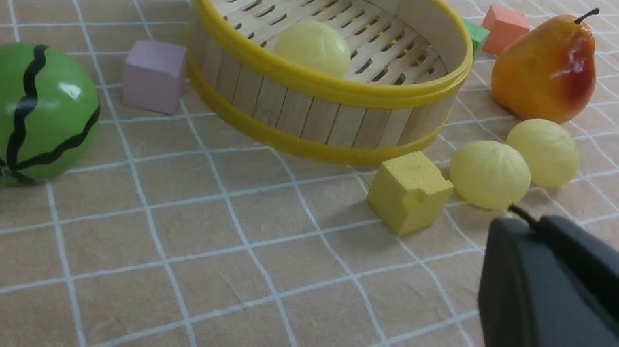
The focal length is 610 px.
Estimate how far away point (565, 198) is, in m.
0.46
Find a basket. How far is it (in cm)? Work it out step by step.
Position in the image: (369, 117)
Endpoints: (197, 10), (453, 99)
Apparent size = √((453 - 197)² + (99 - 10)²) = 271 px
Physical size ≈ 19.2 cm
Depth = focal length × physical size / apparent size = 610 × 19.2 / 271 = 43.2 cm
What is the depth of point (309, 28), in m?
0.44
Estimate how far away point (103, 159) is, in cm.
38.0
